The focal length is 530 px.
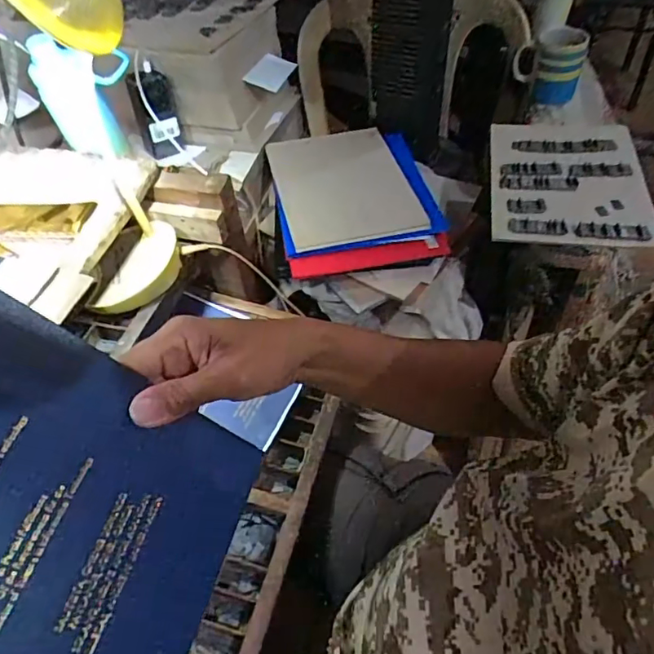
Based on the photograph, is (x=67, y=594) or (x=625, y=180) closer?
(x=67, y=594)

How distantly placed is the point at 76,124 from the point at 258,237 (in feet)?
1.10

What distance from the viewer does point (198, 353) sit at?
35.1 centimetres

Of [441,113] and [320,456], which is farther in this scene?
[441,113]

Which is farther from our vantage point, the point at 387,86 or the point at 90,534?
the point at 387,86

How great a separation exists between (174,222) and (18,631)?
51.1 cm

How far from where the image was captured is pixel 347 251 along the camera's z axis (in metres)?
0.78

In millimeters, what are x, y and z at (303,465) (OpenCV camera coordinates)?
(-28, 166, 632)

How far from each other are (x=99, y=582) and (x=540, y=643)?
262mm

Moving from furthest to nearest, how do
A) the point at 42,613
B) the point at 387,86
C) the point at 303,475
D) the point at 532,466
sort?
the point at 387,86
the point at 303,475
the point at 532,466
the point at 42,613

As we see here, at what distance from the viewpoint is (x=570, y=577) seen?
0.31 meters

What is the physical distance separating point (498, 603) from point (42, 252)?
57.7 cm

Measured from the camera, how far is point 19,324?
0.30m

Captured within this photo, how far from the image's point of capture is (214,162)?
36.78 inches

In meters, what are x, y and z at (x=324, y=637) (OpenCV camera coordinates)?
(-0.003, 0.358, 0.608)

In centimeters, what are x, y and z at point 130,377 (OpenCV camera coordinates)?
(-12.3, 3.2, 33.2)

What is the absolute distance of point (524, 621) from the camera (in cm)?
33.7

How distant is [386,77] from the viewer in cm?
112.2

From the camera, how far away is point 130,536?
0.32 meters

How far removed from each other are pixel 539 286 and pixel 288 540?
454 millimetres

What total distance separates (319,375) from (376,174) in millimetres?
512

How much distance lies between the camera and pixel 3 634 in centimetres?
26.7

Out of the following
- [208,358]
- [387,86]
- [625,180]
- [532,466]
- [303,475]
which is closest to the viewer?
[208,358]
